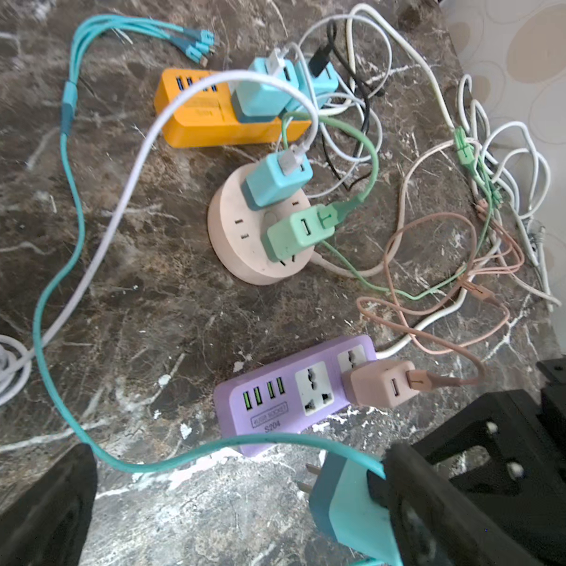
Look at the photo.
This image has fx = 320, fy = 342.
1. When a scanner sweeps this picture from top to bottom, does it reach the teal two-pin charger plug later than the lilac power strip?
yes
2. Answer false or true: the lilac power strip is to the right of the teal two-pin charger plug.
false
3. Which is safer from a crop that removes the top part of the photo, the lilac power strip or the teal two-pin charger plug?
the teal two-pin charger plug
4. Does nudging the teal two-pin charger plug on its left side, as the camera sees it, move it closer or farther, relative to the lilac power strip?
farther
